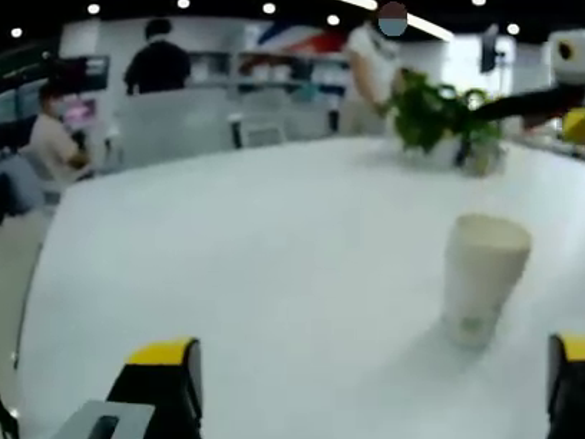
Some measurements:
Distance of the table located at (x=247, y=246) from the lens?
It's roughly 44.5cm from the lens.

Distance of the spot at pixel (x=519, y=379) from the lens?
It's roughly 18.1cm from the lens.

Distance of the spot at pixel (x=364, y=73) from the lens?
It's roughly 155.9cm from the lens.

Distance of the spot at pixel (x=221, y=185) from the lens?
It's roughly 73.8cm from the lens.

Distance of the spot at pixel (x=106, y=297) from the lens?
It's roughly 32.4cm from the lens.

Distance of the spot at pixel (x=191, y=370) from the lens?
It's roughly 9.7cm from the lens.

